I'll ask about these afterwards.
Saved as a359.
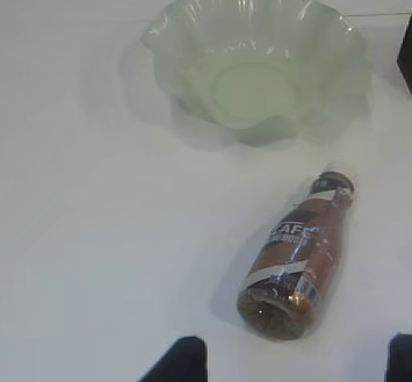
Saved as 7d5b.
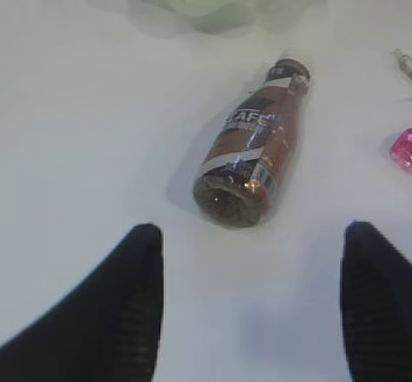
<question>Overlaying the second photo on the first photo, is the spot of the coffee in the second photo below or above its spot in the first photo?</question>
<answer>above</answer>
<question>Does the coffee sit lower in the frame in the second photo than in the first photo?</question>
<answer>no</answer>
